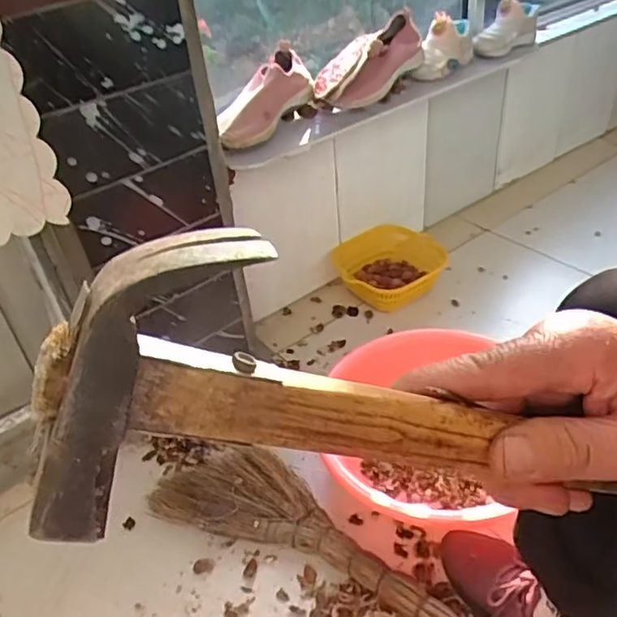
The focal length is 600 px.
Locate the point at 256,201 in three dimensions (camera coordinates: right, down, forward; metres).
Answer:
(-0.088, -0.181, 1.022)

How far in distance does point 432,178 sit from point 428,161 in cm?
7.4

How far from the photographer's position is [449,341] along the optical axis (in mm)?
975

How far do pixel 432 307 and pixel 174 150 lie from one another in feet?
2.046

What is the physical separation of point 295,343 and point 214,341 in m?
0.202

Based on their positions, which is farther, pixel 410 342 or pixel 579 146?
pixel 579 146

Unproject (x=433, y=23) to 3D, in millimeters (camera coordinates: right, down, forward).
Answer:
(236, -537, 1132)

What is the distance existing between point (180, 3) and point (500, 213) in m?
0.984

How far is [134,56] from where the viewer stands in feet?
2.285

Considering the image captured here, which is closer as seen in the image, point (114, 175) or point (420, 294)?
point (114, 175)

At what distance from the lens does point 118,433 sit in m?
0.156

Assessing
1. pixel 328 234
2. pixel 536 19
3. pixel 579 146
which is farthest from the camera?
pixel 579 146

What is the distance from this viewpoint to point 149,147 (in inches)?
29.83

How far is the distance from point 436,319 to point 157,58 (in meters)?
0.721

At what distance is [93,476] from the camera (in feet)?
0.524

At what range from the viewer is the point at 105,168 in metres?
0.737

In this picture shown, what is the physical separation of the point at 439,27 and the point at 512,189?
500 mm

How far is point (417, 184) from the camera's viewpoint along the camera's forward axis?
1.422 metres

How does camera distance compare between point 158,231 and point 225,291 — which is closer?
point 158,231

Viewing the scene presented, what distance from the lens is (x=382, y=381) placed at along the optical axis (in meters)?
0.950

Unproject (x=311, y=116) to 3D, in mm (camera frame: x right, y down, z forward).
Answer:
(5, -335, 1050)

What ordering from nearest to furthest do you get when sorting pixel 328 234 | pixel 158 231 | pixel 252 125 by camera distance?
1. pixel 158 231
2. pixel 252 125
3. pixel 328 234

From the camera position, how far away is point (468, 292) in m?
1.259
